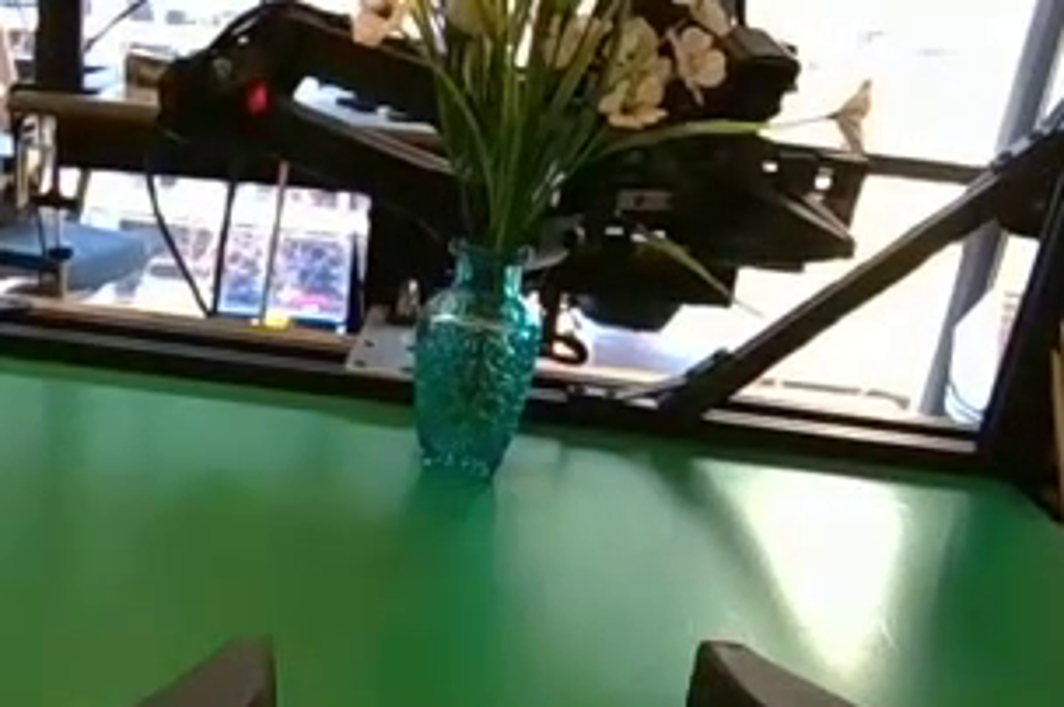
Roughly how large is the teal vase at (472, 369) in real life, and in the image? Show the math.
Actual span ≈ 12.5 cm
Edges: (458, 470), (489, 252)
Span in pixels = √((489 - 458)² + (470 - 252)²) = 220 px
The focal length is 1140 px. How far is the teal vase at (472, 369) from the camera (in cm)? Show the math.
Depth = focal length × actual span / span in pixels = 1140 × 12.5 / 220 = 64.8 cm
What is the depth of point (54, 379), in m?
0.73
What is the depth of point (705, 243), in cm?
61.1
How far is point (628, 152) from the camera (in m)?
0.58
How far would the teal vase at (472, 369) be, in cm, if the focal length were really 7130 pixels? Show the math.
Depth = focal length × actual span / span in pixels = 7130 × 12.5 / 220 = 405.1 cm
